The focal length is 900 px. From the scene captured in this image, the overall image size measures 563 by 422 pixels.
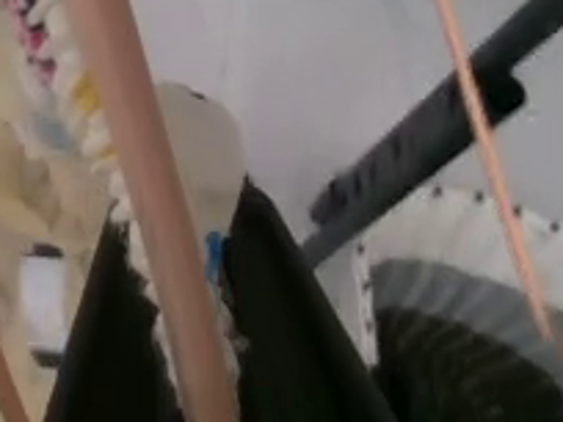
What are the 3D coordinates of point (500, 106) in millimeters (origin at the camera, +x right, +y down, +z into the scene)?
(112, -55, 504)

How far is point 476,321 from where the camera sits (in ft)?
3.484

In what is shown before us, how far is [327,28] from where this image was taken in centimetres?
136.5

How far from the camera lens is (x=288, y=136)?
130.0 centimetres

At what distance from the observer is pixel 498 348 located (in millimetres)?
1101

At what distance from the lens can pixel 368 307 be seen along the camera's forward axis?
2.524 ft

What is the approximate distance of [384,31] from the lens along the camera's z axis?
138.8 centimetres

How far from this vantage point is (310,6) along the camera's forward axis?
4.487ft

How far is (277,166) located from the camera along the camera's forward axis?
128.1cm

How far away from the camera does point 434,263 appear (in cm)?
95.1
